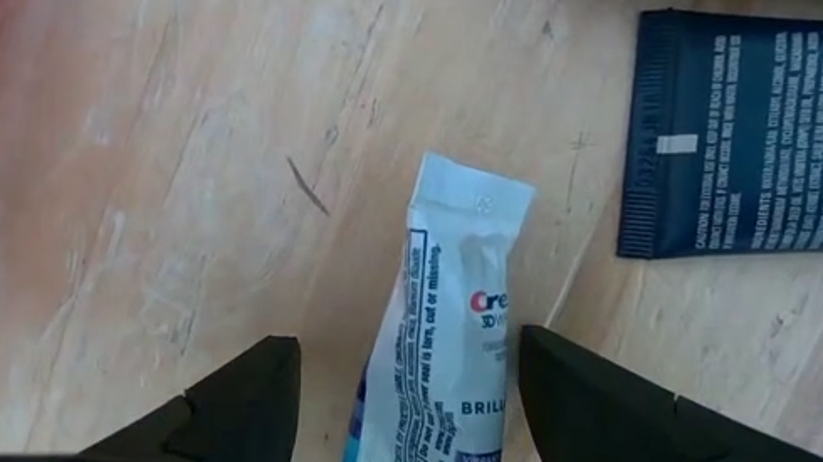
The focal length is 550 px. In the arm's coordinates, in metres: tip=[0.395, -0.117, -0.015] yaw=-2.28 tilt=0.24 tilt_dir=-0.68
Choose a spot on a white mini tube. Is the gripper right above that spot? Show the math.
White mini tube: at (437, 365)
Going straight down, the gripper lands at: (409, 345)
Error right in the picture ~ 0.004 m
Error up in the picture ~ 0.002 m
Picture right, in the arm's axes = (cos(yaw), sin(yaw)) = (cos(-2.28), sin(-2.28)) = (-0.651, -0.759)
Picture up, in the arm's axes = (-sin(yaw), cos(yaw)) = (0.759, -0.651)
Move = error right * picture right + error up * picture up = 0.004 * (-0.651, -0.759) + 0.002 * (0.759, -0.651) = (-0.001, -0.004) m
Target = tip + move = (0.395, -0.117) + (-0.001, -0.004) = (0.394, -0.121) m
Distance to move = sqrt((-0.001)**2 + (-0.004)**2) = 0.004 m
Lined up (within 0.02 m)? 0.004 < 0.02, so yes
